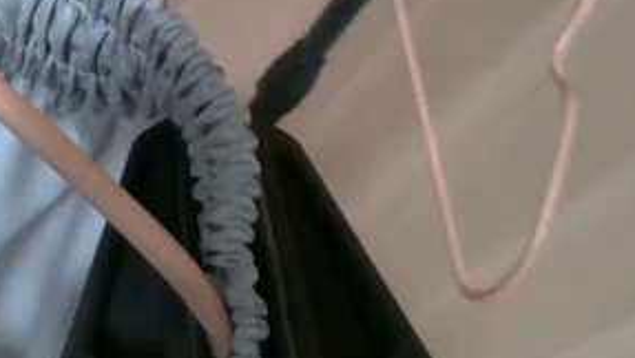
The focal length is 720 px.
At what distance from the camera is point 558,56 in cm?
68.6

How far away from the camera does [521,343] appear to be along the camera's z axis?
104.8 cm

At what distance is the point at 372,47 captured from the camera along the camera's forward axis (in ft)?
2.305

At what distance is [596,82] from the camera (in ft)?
2.426

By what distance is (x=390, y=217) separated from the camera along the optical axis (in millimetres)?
923

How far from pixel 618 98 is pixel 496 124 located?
0.108m

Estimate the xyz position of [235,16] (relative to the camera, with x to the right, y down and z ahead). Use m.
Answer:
(-0.078, -0.153, 0.676)

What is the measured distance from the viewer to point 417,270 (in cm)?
101.0

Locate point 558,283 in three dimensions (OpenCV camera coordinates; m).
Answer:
(0.280, 0.126, 0.948)

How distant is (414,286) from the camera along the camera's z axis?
1023mm

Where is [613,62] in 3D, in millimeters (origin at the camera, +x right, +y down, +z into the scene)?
(259, -105, 718)

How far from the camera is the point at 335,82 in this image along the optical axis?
755 millimetres

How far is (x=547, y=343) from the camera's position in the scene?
1031 millimetres
